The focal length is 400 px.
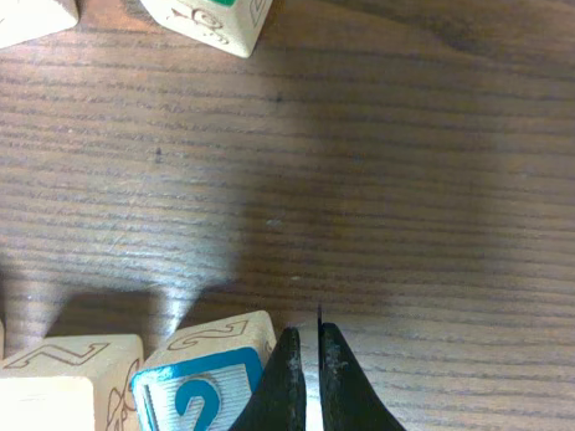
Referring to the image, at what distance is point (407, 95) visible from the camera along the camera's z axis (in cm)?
11.6

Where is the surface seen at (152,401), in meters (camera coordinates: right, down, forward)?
(-0.030, 0.041, 0.089)

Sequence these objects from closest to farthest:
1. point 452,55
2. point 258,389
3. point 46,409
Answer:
point 258,389 < point 46,409 < point 452,55

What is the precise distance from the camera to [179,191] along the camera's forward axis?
119 mm

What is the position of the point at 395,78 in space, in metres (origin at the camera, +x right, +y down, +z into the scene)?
(0.032, -0.040, 0.116)

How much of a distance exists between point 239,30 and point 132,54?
38 mm

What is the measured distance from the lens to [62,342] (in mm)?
114

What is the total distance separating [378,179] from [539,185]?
4.8 cm

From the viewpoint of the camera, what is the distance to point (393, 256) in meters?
0.117

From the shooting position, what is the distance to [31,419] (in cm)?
9.0

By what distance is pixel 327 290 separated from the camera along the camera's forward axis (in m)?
0.118

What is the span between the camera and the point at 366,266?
11.7 centimetres

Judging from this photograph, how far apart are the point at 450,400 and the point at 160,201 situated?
10.4 centimetres

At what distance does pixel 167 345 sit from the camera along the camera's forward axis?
104 millimetres

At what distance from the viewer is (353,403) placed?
6.0cm

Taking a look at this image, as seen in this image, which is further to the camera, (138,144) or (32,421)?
(138,144)

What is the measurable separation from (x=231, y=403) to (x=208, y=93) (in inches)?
3.25

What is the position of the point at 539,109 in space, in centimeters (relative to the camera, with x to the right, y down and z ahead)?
(7.4, -3.1, 11.5)

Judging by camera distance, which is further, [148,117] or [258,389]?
[148,117]

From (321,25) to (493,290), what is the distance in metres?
0.093

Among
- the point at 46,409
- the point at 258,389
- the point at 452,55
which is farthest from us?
the point at 452,55

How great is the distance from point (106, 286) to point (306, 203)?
63mm

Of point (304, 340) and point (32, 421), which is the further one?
point (304, 340)
